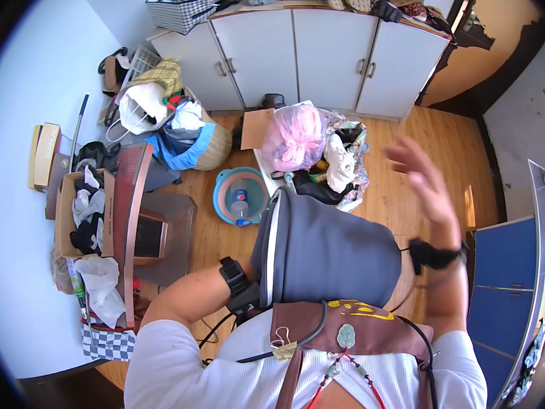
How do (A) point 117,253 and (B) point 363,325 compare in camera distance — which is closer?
(B) point 363,325

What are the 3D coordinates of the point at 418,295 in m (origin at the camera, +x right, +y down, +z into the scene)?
(0.274, 0.174, 0.296)

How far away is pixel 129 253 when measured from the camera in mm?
660

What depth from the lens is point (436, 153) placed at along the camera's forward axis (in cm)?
118.3

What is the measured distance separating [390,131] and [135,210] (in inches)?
63.07

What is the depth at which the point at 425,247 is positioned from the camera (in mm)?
288

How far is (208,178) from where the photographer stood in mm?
1428

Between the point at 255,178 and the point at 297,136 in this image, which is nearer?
the point at 297,136

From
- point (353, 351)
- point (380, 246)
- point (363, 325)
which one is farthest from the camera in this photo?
point (380, 246)

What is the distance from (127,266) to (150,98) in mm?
785

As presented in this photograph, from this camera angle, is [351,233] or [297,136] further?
[297,136]

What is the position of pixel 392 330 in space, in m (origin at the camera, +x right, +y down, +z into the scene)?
(0.147, 0.159, 0.195)

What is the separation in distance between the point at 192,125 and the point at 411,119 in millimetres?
1533

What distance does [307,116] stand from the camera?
31.89 inches

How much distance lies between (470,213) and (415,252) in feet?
4.582

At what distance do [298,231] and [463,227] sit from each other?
150.1 cm

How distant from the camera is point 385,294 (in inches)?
11.35

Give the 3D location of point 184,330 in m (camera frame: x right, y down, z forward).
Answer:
(-0.123, 0.170, 0.230)

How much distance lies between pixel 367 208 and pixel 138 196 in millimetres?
1234

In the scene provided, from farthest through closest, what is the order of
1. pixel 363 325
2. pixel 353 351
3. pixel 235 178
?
1. pixel 235 178
2. pixel 363 325
3. pixel 353 351

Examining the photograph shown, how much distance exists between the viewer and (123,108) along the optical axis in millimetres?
743

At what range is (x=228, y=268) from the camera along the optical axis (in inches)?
13.24

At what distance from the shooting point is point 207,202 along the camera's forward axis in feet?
4.476
